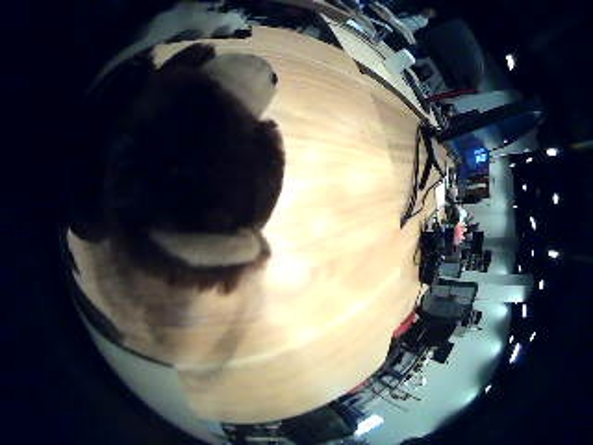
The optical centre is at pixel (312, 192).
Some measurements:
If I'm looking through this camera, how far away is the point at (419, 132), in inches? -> 16 in
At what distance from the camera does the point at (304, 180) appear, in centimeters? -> 12 cm
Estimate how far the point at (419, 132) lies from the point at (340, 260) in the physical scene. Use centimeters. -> 59 cm
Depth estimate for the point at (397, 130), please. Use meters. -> 0.31 m
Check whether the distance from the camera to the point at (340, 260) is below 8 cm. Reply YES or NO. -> NO
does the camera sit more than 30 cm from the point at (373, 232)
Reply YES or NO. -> NO
